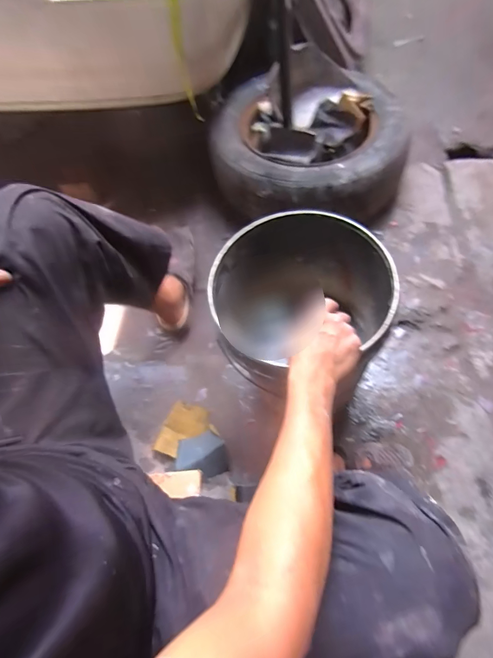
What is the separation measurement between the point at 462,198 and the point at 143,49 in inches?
36.27

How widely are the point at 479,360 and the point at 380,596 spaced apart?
0.705 m

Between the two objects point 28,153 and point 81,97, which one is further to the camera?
point 28,153

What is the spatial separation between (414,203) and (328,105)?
1.251ft

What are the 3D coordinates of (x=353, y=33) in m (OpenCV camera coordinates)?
(0.401, -1.050, 1.241)

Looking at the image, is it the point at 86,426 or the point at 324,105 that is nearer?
the point at 86,426

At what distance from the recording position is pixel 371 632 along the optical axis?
0.249 meters

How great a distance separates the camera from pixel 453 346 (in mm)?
785

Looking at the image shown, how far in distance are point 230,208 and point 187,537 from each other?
3.027 ft

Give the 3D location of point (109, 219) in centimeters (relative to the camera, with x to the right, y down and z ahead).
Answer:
(-21.1, -17.0, 59.4)

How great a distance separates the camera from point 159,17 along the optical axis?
746 mm

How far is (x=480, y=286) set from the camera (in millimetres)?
848

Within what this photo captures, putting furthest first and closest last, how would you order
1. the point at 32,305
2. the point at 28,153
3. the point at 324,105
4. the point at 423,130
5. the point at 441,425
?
the point at 28,153, the point at 423,130, the point at 324,105, the point at 441,425, the point at 32,305

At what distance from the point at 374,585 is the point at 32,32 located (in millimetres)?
1093

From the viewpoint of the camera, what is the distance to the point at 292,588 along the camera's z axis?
23.7 centimetres

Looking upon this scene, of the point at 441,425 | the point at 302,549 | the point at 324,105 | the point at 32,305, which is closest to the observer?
the point at 302,549

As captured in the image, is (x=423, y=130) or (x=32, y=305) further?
(x=423, y=130)

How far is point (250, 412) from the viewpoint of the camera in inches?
32.02

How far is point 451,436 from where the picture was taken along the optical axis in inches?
27.66

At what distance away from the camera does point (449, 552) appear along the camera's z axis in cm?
25.6

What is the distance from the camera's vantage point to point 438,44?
4.602ft

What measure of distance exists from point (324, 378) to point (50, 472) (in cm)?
30.2

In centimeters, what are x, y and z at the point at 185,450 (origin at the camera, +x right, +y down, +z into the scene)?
(-12.8, 28.3, 78.2)
